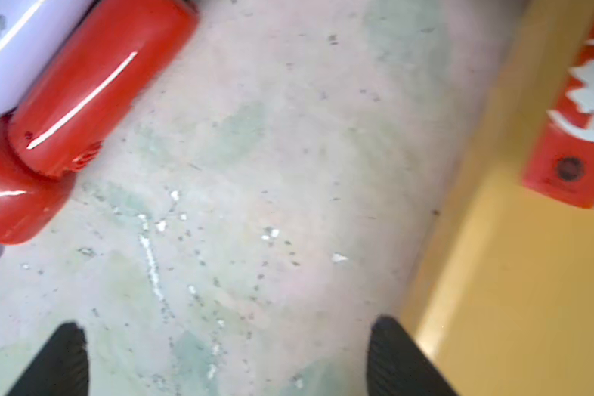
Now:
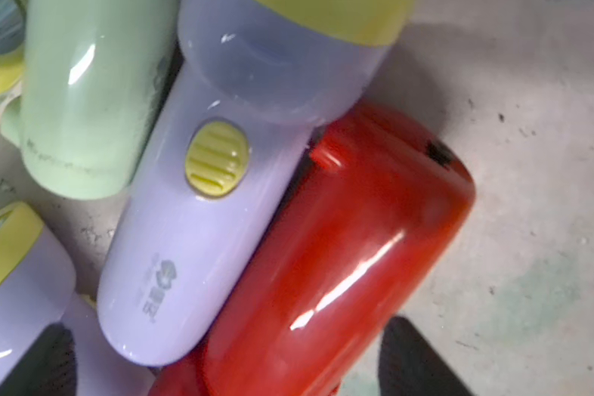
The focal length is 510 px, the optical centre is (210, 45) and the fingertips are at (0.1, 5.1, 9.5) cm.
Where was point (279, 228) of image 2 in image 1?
[81, 26]
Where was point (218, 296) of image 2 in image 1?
[32, 68]
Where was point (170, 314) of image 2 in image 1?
out of view
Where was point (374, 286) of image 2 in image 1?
[127, 58]
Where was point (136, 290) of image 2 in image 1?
out of view
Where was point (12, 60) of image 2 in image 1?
out of view
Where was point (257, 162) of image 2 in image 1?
out of view
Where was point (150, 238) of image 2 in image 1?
out of view
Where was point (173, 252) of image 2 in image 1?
[6, 10]
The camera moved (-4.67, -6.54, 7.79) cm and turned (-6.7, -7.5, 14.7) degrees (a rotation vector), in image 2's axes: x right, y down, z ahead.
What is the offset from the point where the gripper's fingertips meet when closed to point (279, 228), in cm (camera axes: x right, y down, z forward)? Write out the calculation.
Same point in image 1: (81, 26)
Lens distortion: small
Corrected for the turn = (81, 26) rotated by (6.7, 7.5, -14.7) degrees = (141, -8)
Parallax in y = -8 − 228 = -236 px
Pixels from centre = -8 − 45 = -53 px
Depth = (focal length × move down − pixels from centre × move ahead) ÷ parallax = (510 × (-6.54) − (-53) × 7.79) ÷ (-236) = (-3335.4 − (-412.87)) ÷ (-236) = -2922.53 ÷ (-236) = 12.4 cm
Right of the camera ≈ 1.7 cm
Down from the camera ≈ 4.1 cm
Offset = (right, down, depth) − fingertips = (1.7, 4.1, 12.4) − (0.1, 5.1, 9.5) = (1.6, -1.0, 2.9) cm
Is that point where the fingertips would close? no
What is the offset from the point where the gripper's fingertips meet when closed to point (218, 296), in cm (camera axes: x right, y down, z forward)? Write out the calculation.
Same point in image 1: (32, 68)
Lens distortion: small
Corrected for the turn = (32, 68) rotated by (6.7, 7.5, -14.7) degrees = (107, 44)
Parallax in y = 44 − 296 = -252 px
Pixels from centre = 44 − 45 = -1 px
Depth = (focal length × move down − pixels from centre × move ahead) ÷ parallax = (510 × (-6.54) − (-1) × 7.79) ÷ (-252) = (-3335.4 − (-7.79)) ÷ (-252) = -3327.61 ÷ (-252) = 13.2 cm
Right of the camera ≈ 0.2 cm
Down from the camera ≈ 6.0 cm
Offset = (right, down, depth) − fingertips = (0.2, 6.0, 13.2) − (0.1, 5.1, 9.5) = (0.1, 0.9, 3.7) cm
Is that point where the fingertips would close? no
